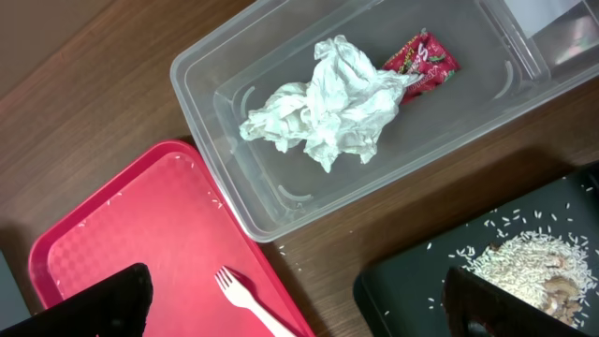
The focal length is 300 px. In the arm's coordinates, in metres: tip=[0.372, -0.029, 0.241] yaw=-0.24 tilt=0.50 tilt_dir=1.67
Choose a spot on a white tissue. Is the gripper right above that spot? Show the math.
White tissue: at (331, 111)
Spot straight below the gripper: (336, 208)
Error right in the picture ≈ -0.003 m
Error up in the picture ≈ 0.100 m
Picture right, in the arm's axes = (cos(yaw), sin(yaw)) = (cos(-0.24), sin(-0.24)) = (0.971, -0.238)
Picture up, in the arm's axes = (-sin(yaw), cos(yaw)) = (0.238, 0.971)
Move = error right · picture right + error up · picture up = -0.003 · (0.971, -0.238) + 0.100 · (0.238, 0.971) = (0.021, 0.098) m
Target = tip + move = (0.372, -0.029) + (0.021, 0.098) = (0.393, 0.069) m
Distance to move = √(0.021² + 0.098²) = 0.100 m
Lined up (within 0.02 m)? 0.100 ≥ 0.02, so no
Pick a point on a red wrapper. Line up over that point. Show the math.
Red wrapper: at (423, 57)
Spot straight below the gripper: (336, 208)
Error right in the picture ≈ 0.088 m
Error up in the picture ≈ 0.157 m
Picture right, in the arm's axes = (cos(yaw), sin(yaw)) = (cos(-0.24), sin(-0.24)) = (0.971, -0.238)
Picture up, in the arm's axes = (-sin(yaw), cos(yaw)) = (0.238, 0.971)
Move = error right · picture right + error up · picture up = 0.088 · (0.971, -0.238) + 0.157 · (0.238, 0.971) = (0.123, 0.132) m
Target = tip + move = (0.372, -0.029) + (0.123, 0.132) = (0.495, 0.103) m
Distance to move = √(0.123² + 0.132²) = 0.180 m
Already lined up (within 0.02 m)? 0.180 ≥ 0.02, so no
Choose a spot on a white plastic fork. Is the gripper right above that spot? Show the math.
White plastic fork: at (236, 291)
Spot straight below the gripper: (336, 208)
Error right in the picture ≈ -0.117 m
Error up in the picture ≈ -0.100 m
Picture right, in the arm's axes = (cos(yaw), sin(yaw)) = (cos(-0.24), sin(-0.24)) = (0.971, -0.238)
Picture up, in the arm's axes = (-sin(yaw), cos(yaw)) = (0.238, 0.971)
Move = error right · picture right + error up · picture up = -0.117 · (0.971, -0.238) + (-0.100) · (0.238, 0.971) = (-0.137, -0.069) m
Target = tip + move = (0.372, -0.029) + (-0.137, -0.069) = (0.235, -0.098) m
Distance to move = √((-0.137)² + (-0.069)²) = 0.153 m
Lined up (within 0.02 m)? 0.153 ≥ 0.02, so no
